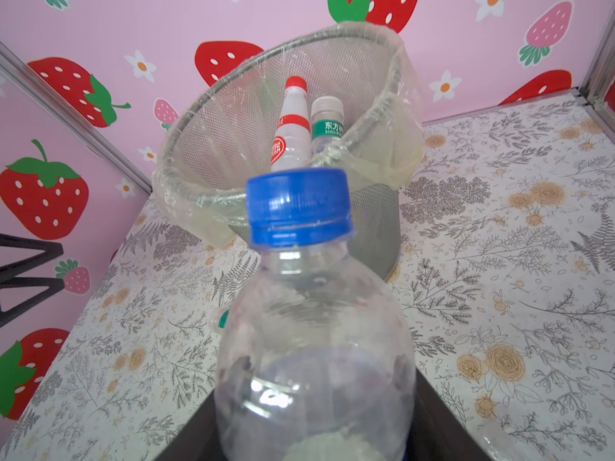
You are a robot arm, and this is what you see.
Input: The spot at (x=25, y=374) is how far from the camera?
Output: About 61.9 centimetres.
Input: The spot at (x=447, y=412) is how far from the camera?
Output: About 6.7 centimetres.
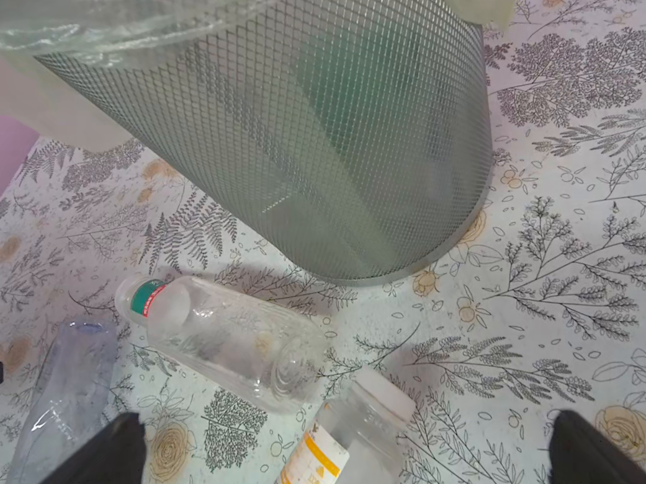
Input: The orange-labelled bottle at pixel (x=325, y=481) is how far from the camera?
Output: About 24.0 centimetres.
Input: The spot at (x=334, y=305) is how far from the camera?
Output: About 35.3 centimetres.
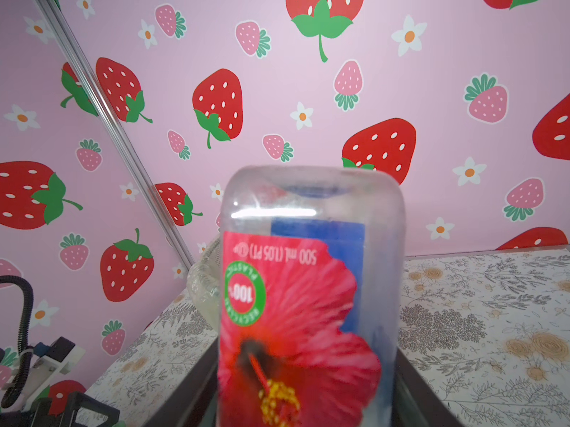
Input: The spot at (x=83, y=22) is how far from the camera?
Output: About 76.4 centimetres.
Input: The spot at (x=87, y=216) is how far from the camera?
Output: About 78.4 centimetres.
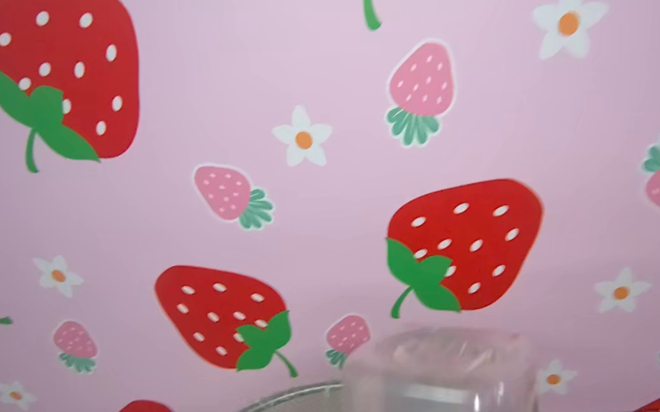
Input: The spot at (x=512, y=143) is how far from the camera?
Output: About 43.4 centimetres.
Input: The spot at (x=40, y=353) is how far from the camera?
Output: About 67.9 centimetres.
